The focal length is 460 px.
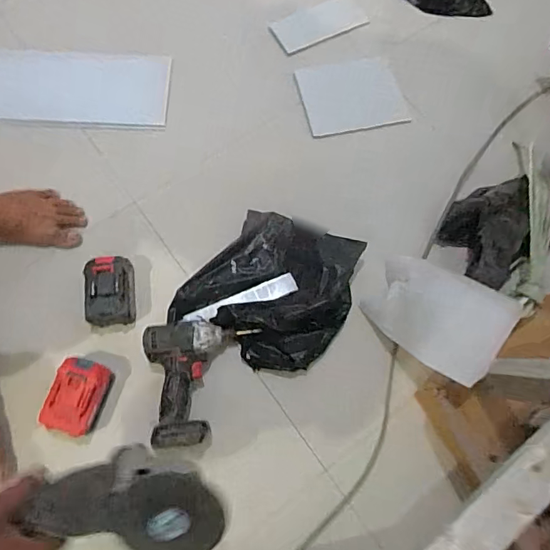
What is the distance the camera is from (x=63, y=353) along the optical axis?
81.0 centimetres

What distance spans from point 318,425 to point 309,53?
78.1 cm

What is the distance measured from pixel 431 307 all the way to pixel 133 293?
52.5 centimetres

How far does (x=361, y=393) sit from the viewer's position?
31.08 inches

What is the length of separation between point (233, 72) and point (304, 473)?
0.815m

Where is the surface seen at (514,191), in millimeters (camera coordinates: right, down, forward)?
(455, -159, 883)

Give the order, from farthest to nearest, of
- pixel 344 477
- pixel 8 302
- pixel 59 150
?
1. pixel 59 150
2. pixel 8 302
3. pixel 344 477

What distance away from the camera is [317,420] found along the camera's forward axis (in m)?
0.784

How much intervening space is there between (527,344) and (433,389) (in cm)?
19.7

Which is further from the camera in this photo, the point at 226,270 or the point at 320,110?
the point at 320,110

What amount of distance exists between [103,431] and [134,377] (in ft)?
0.322

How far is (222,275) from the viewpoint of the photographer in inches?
33.30

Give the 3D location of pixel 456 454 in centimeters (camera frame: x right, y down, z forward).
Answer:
(31.2, 30.9, 80.1)

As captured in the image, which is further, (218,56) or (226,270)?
(218,56)

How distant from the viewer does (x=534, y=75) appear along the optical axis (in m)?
1.038

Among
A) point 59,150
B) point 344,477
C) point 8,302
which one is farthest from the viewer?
point 59,150

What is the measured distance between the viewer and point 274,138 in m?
0.971

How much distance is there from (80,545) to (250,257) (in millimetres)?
557

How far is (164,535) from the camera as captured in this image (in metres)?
0.403

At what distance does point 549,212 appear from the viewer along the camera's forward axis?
850 mm

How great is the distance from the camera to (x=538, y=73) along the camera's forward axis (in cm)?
103.2

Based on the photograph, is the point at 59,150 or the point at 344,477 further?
the point at 59,150

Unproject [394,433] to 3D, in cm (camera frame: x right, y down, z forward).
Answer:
(19.7, 26.1, 76.5)
